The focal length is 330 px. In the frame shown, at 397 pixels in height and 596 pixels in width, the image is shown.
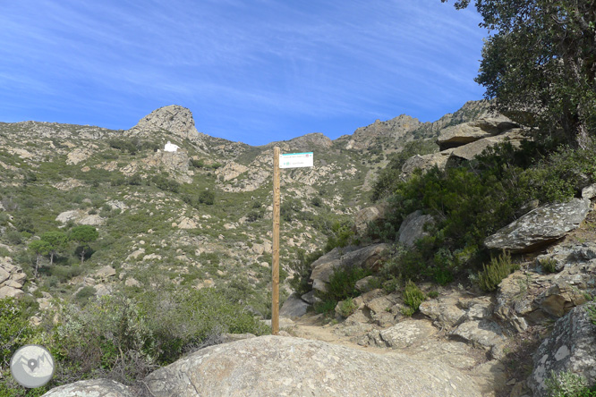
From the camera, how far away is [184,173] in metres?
52.7

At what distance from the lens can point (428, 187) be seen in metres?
12.0

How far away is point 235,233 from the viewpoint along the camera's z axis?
115 feet

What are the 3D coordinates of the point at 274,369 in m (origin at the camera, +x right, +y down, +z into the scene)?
(-0.32, 2.30, 4.46)

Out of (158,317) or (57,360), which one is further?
(158,317)

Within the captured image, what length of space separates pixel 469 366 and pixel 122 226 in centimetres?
3386

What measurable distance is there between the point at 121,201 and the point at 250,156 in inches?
1482

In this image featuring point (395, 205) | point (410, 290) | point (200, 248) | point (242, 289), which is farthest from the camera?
point (200, 248)

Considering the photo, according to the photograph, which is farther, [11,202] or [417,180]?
[11,202]

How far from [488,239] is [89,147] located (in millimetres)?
58787

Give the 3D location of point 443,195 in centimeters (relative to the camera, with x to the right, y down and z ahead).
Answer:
(464, -10, 1059)

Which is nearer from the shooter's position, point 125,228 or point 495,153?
point 495,153

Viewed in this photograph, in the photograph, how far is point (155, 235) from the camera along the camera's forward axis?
102 ft

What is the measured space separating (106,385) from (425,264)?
26.8 ft

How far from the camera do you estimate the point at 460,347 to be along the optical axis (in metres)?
6.47

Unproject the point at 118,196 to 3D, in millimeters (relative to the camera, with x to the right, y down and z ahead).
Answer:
(-20998, -262, 38844)

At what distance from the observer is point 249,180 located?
51.4 meters

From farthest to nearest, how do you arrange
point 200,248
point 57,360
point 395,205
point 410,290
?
point 200,248
point 395,205
point 410,290
point 57,360

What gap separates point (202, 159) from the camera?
63562mm

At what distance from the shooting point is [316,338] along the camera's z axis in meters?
9.01

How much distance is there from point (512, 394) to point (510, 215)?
5.10 m

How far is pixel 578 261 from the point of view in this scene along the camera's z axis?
251 inches

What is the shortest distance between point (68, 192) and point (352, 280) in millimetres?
39145
